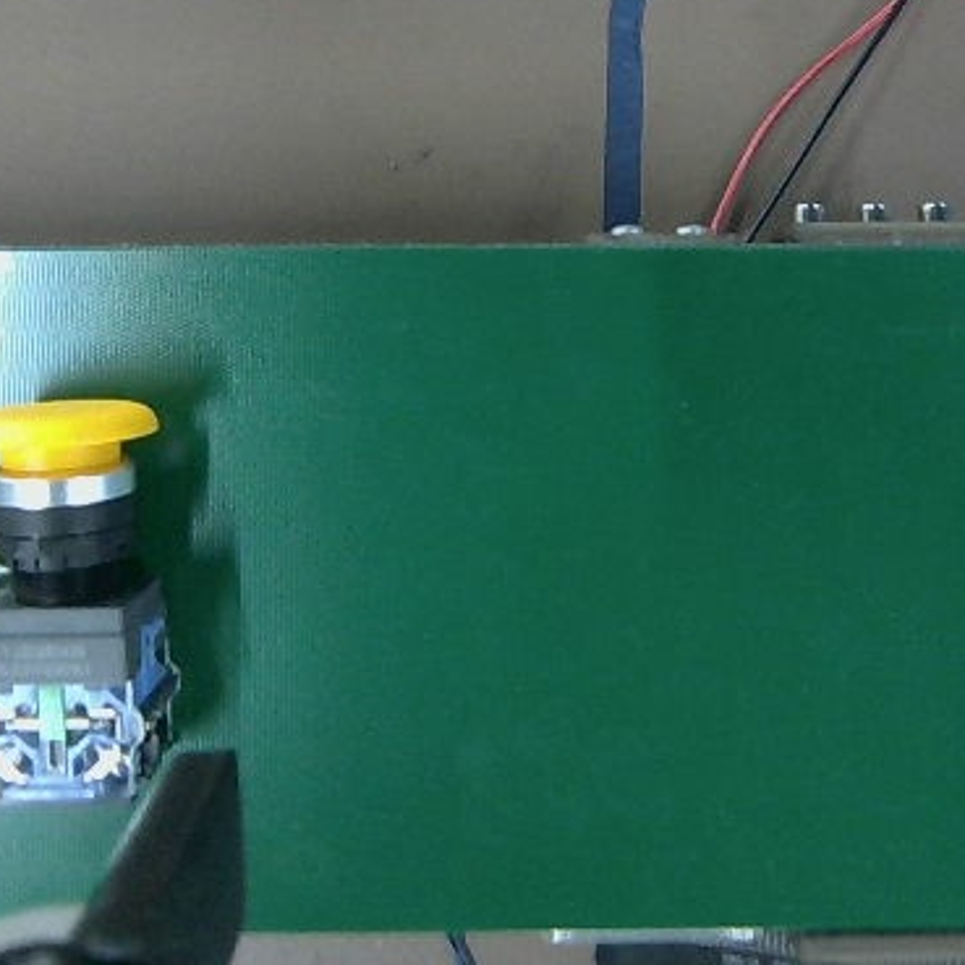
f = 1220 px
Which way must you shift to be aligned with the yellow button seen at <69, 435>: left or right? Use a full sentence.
In the photo, the yellow button seen at <69, 435> is found to the left of the gripper.
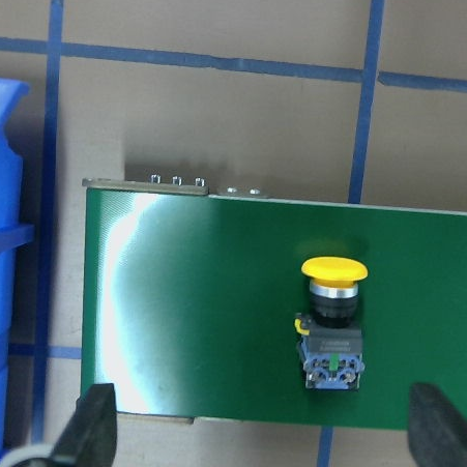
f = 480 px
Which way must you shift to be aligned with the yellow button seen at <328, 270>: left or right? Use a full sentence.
In the photo, the yellow button seen at <328, 270> is found to the right of the gripper.
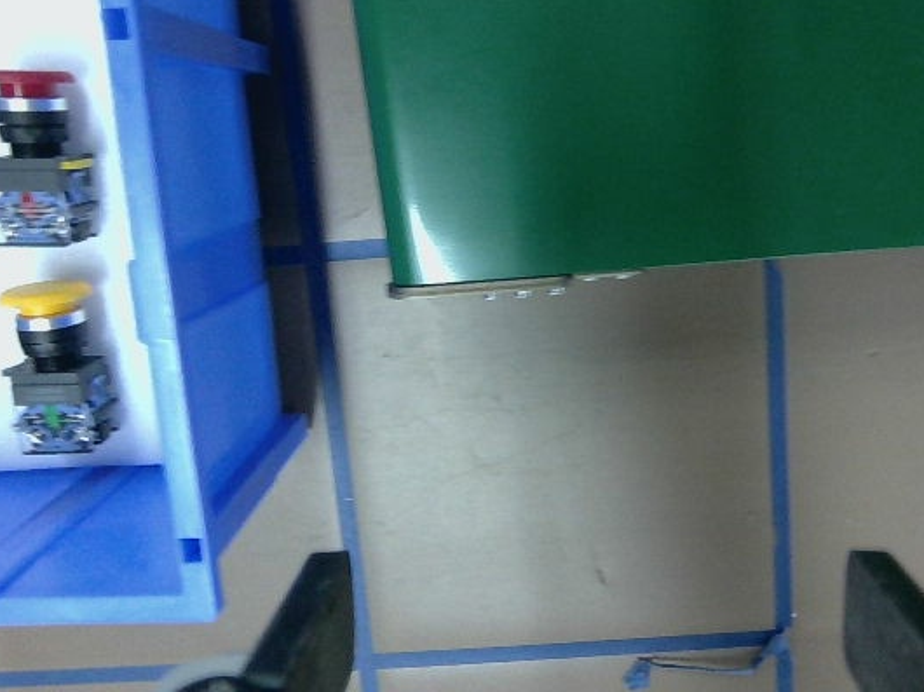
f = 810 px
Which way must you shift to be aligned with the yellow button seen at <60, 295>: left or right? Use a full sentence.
In the photo, the yellow button seen at <60, 295> is found to the left of the gripper.
